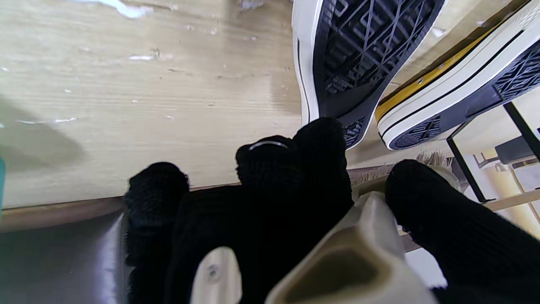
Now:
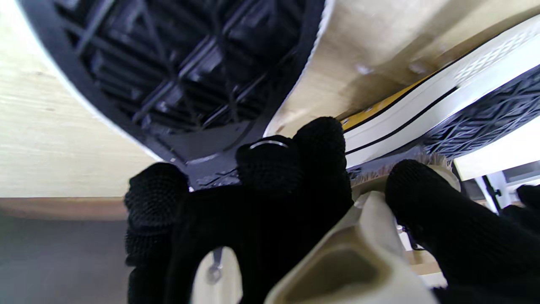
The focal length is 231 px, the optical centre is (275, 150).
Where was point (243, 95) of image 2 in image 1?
[385, 57]
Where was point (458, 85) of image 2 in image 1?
[524, 28]
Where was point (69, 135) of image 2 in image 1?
[206, 127]
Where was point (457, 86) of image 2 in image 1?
[523, 29]
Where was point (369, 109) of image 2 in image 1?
[442, 66]
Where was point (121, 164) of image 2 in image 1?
[229, 151]
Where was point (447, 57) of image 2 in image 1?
[506, 10]
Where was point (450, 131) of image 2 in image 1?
[519, 68]
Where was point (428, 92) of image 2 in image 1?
[497, 40]
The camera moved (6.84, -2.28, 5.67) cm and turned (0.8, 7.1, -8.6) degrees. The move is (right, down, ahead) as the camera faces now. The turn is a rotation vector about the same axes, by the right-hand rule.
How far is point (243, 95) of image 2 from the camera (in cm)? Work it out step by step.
In image 1: (385, 57)
Lens distortion: small
Corrected for the turn = (385, 57) rotated by (-0.8, -7.1, 8.6) degrees = (363, 80)
Shift in x = 363 − 243 = 120 px
Pixels from centre = 363 − 275 = 88 px
Depth = (focal length × move right − pixels from centre × move ahead) / shift = (231 × 6.84 − 88 × 5.67) / 120 = (1580.04 − 498.96) / 120 = 1081.08 / 120 = 9.0 cm
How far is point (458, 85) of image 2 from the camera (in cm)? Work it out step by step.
In image 1: (524, 28)
Lens distortion: too large to triangulate
Depth by eye ≈ 14.0 cm
